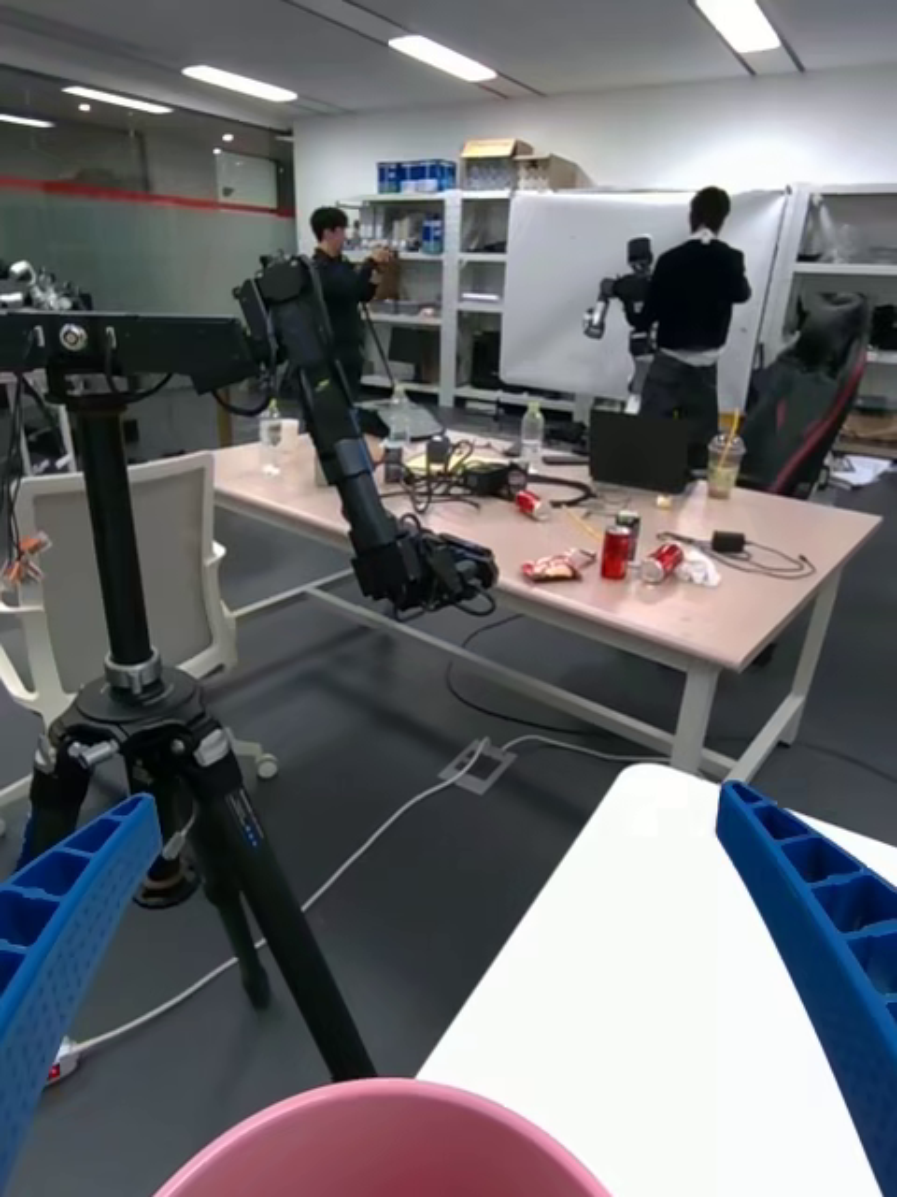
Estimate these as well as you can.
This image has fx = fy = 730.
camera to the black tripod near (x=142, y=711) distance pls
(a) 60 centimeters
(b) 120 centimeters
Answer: a
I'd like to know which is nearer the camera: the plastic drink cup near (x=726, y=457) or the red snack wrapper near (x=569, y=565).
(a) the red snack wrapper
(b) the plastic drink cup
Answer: a
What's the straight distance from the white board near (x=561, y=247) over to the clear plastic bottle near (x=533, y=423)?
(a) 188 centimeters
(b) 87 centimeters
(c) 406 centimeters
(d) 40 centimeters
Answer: c
